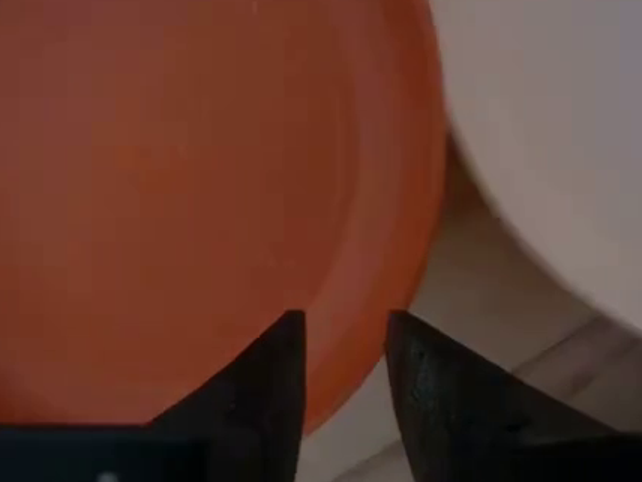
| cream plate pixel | 623,143 |
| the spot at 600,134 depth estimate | 10.8cm |
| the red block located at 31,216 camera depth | not in this picture |
